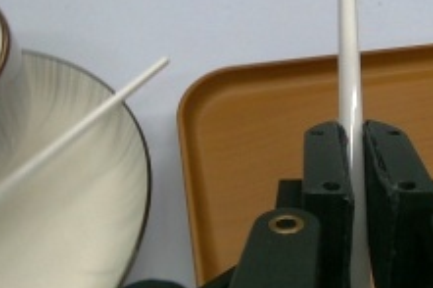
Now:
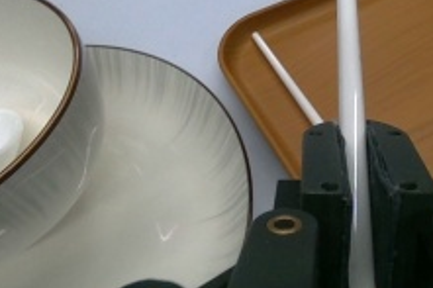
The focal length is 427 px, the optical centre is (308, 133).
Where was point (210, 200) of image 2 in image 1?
[102, 253]
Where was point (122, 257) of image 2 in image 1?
out of view
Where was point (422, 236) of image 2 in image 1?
on the gripper
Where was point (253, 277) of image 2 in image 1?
on the gripper
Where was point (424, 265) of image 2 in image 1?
on the gripper
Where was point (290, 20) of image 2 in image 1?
[272, 82]
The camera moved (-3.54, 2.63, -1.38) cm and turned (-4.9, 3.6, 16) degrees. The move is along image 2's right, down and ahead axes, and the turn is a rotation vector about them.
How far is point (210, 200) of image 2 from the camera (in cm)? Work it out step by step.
In image 1: (102, 253)
Lens distortion: small
Corrected for the turn = (102, 253) rotated by (4.9, -3.6, -16) degrees = (111, 273)
Disparity in x = 111 − 210 = -99 px
Pixels from centre = 111 − 308 = -197 px
Depth = (focal length × move right − pixels from centre × move ahead) ÷ disparity = (427 × (-3.54) − (-197) × (-1.38)) ÷ (-99) = (-1511.58 − 271.86) ÷ (-99) = -1783.44 ÷ (-99) = 18.0 cm
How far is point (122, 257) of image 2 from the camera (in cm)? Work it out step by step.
In image 1: out of view, so can't triangulate
Depth by eye ≈ 16.9 cm
